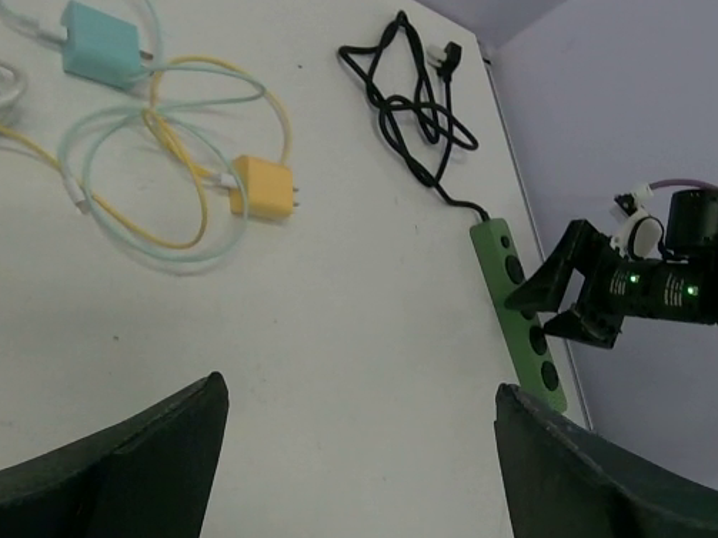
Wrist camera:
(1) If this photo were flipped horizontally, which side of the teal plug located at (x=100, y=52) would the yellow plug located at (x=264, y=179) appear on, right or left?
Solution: Left.
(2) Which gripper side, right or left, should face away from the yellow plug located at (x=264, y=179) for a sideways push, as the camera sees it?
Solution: Right.
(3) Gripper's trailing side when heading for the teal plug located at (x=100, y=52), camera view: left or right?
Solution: Right.
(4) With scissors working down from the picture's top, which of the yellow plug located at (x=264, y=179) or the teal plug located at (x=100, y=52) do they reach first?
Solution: The teal plug.
